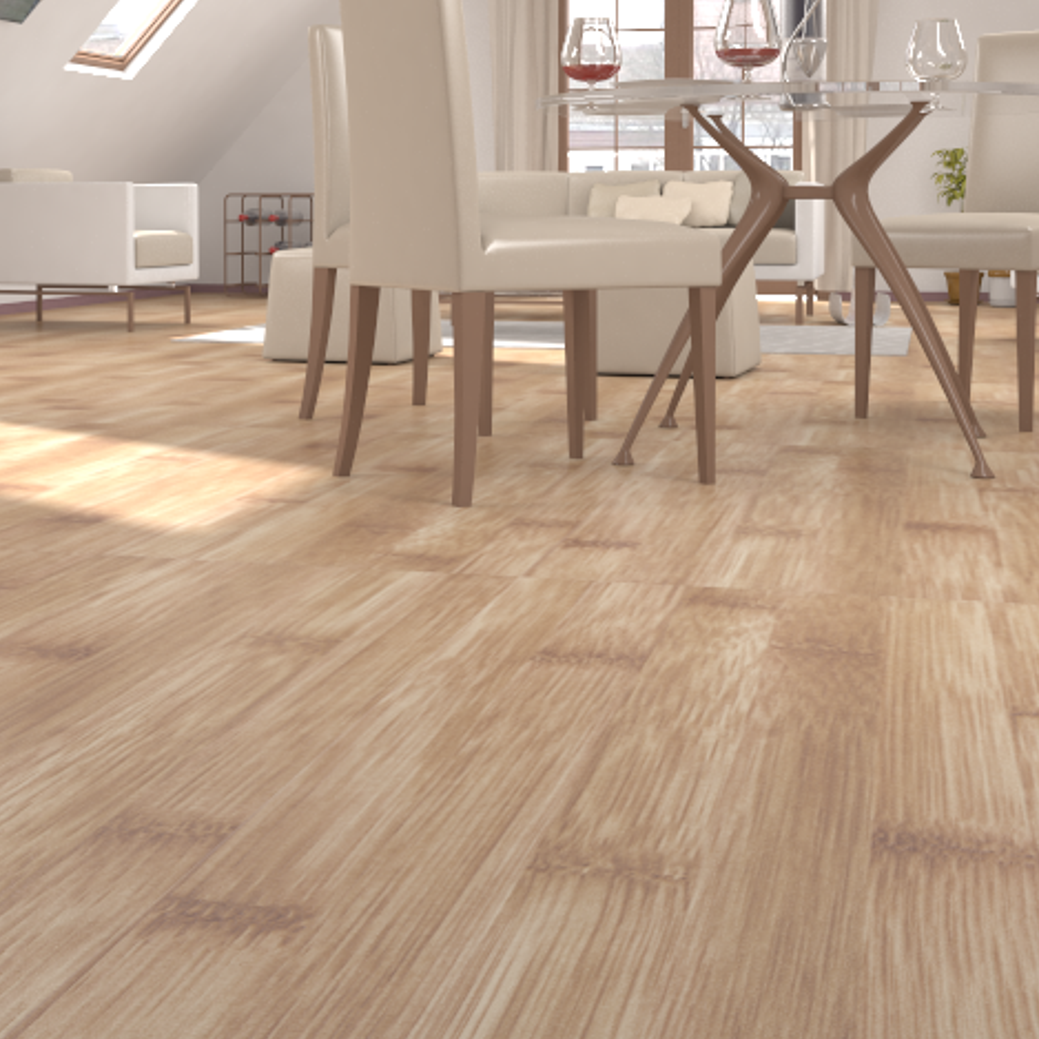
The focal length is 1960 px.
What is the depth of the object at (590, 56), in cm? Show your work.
Endpoints: (591, 16), (591, 87)
Physical span ≈ 15.9 cm
Span in the image = 87 − 16 = 71 px
Depth = focal length × physical span / span in the image = 1960 × 15.9 / 71 = 438.9 cm
